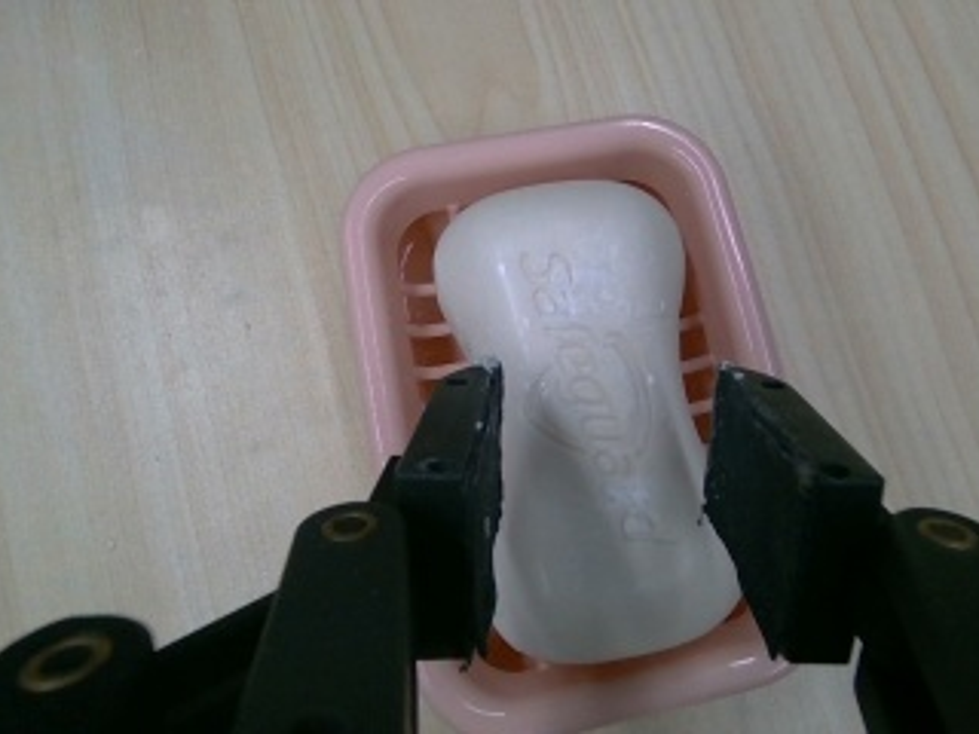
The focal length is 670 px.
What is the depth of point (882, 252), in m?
0.179
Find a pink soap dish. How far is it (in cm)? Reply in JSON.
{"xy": [380, 276], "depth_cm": 13.7}
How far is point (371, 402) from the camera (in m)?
0.133
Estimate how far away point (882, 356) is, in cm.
17.5
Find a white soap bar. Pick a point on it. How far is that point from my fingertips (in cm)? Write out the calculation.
Where the fingertips would meet: at (593, 405), depth ~ 11.2 cm
White soap bar: at (582, 380), depth ~ 12.1 cm
Forward = object depth - fingertip depth = 12.1 - 11.2 = 0.9 cm
Right of the fingertips ~ -0.1 cm
Down from the fingertips ~ -0.4 cm
Total distance = sqrt(forward**2 + right**2 + down**2) = sqrt(0.9**2 + (-0.1)**2 + (-0.4)**2) = 1.0 cm
